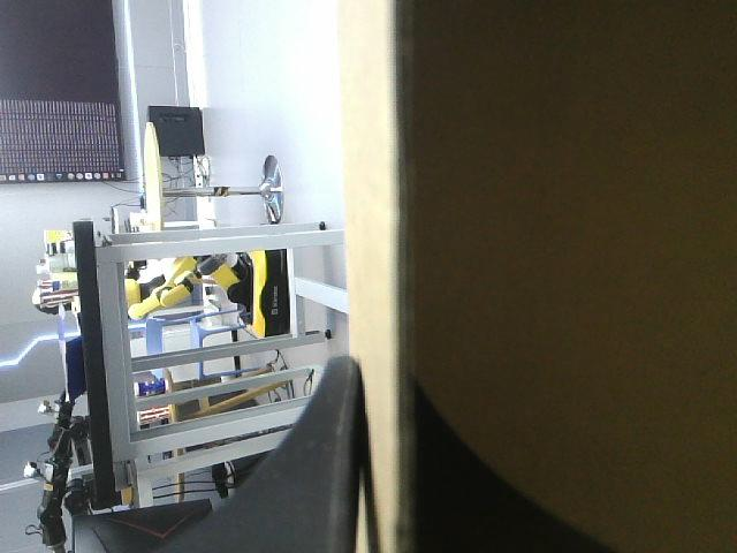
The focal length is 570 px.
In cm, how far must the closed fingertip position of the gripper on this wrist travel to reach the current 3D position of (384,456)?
3.2

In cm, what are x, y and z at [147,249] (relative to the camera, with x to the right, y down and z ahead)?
(-43.1, 0.2, 114.2)

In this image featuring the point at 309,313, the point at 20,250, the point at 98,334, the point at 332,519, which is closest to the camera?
the point at 332,519

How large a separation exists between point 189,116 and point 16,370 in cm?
201.9

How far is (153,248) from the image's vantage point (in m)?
1.150

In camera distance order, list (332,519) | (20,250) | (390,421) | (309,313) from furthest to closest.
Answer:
1. (20,250)
2. (309,313)
3. (390,421)
4. (332,519)

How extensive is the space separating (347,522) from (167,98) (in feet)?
13.974

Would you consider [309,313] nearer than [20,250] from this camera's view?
Yes

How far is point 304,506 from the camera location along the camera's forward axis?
0.220 ft

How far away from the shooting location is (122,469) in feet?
3.811

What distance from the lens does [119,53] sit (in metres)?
3.915

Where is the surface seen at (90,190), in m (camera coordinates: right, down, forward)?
(-1.861, -0.392, 3.908)

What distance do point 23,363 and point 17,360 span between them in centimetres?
4.2

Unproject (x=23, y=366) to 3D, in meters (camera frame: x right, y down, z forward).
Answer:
(-2.245, 0.785, 3.800)

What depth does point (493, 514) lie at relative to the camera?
64mm

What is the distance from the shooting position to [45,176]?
380.0cm

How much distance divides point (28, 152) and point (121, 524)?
3204 mm

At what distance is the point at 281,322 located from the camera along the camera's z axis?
223.8cm

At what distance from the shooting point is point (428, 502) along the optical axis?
6.7cm

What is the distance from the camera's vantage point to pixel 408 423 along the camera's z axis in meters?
0.087

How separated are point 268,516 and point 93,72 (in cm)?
439.1

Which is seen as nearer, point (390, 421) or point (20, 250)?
point (390, 421)

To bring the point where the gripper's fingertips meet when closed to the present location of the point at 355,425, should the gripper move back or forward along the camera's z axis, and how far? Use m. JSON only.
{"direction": "back", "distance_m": 0.029}

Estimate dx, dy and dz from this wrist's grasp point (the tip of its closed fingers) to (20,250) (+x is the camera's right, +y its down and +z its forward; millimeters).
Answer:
(-2248, -16, 3643)

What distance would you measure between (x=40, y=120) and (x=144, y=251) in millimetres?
3235

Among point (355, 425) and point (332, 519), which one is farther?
point (355, 425)
